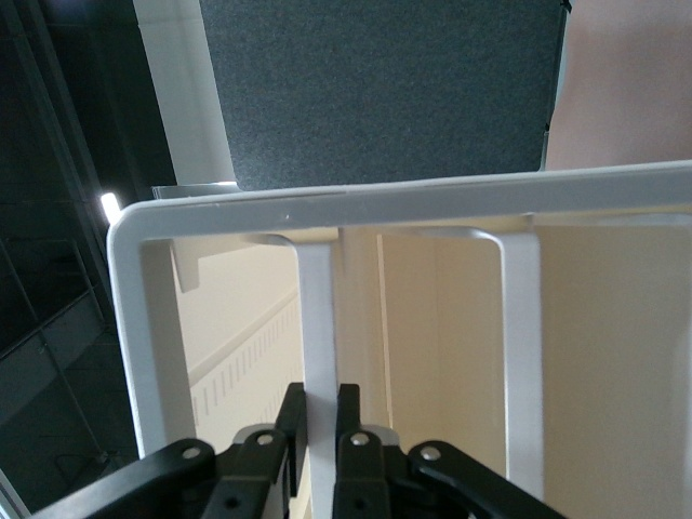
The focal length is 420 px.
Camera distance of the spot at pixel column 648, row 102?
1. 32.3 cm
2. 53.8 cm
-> 1
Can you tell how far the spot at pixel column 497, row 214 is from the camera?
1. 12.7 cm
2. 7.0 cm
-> 1
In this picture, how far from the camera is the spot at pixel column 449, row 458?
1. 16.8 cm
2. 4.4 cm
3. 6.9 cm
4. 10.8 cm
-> 4
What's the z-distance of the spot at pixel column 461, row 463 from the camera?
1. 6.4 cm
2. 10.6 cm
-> 2
